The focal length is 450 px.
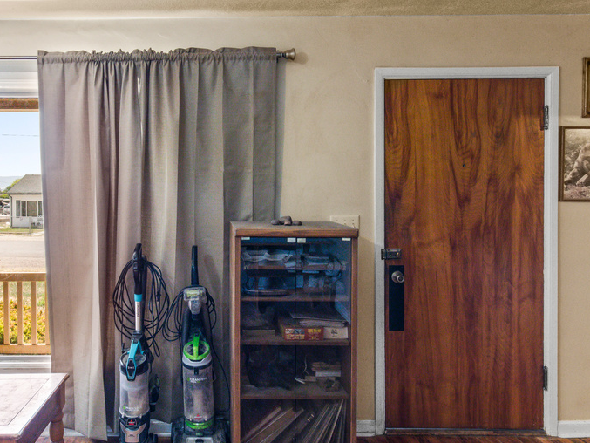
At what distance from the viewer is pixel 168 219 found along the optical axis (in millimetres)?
2468

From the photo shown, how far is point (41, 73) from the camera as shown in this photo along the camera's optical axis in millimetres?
2440

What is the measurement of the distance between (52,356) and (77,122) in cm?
132

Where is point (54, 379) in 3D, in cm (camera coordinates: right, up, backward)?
(-127, -83, -235)

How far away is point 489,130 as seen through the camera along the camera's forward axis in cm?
263

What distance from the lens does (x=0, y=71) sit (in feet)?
8.36

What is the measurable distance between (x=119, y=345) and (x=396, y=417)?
1.62 metres

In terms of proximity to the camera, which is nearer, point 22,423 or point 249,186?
point 22,423

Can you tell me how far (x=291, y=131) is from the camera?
260 cm

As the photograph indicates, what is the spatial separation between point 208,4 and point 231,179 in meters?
0.95

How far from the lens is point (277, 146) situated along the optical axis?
260 cm

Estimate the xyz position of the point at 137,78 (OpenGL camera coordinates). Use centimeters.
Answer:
(-88, 80, -247)

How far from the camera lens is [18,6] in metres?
2.36

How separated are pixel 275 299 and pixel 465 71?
1.66m

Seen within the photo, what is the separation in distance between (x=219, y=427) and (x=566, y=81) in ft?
8.94

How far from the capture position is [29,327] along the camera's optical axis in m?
2.77

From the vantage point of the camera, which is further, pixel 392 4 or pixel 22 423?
pixel 392 4

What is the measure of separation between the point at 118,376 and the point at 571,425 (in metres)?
2.55

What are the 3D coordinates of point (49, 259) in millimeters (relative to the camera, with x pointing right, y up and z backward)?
(-1383, -212, -2491)

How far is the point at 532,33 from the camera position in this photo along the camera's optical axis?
8.58 ft
